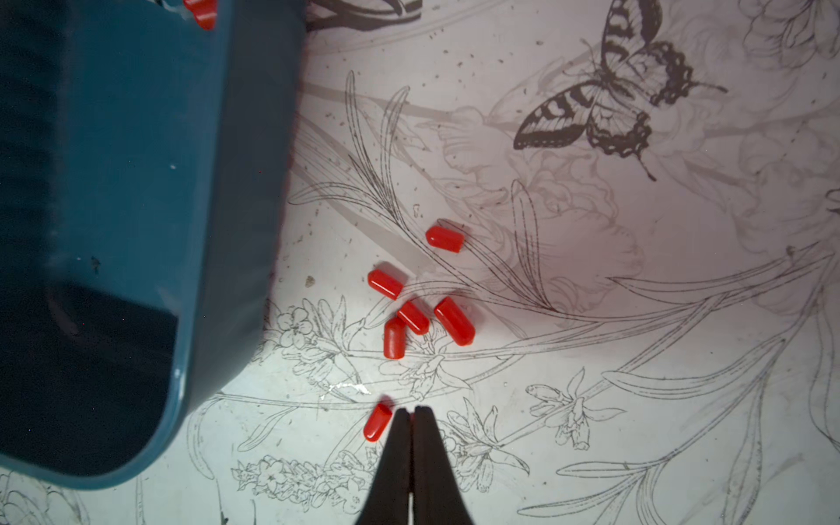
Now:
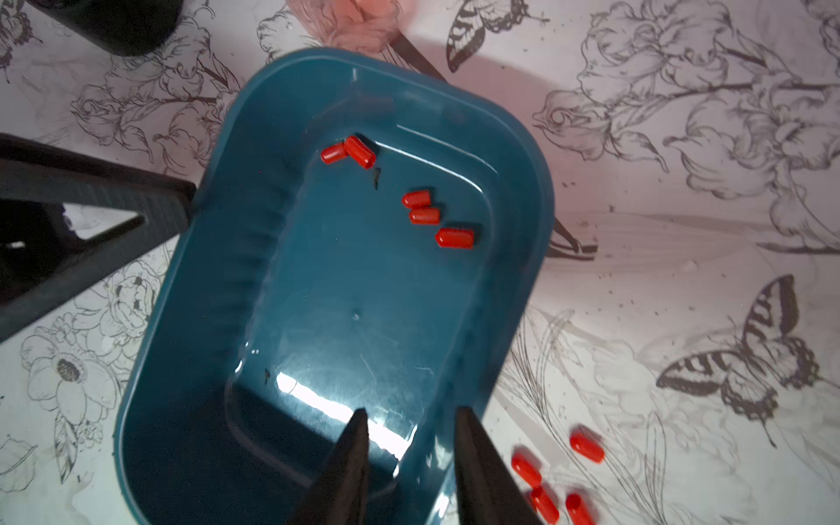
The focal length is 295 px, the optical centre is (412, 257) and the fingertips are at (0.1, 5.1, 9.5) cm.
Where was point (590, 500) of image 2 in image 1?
[464, 301]
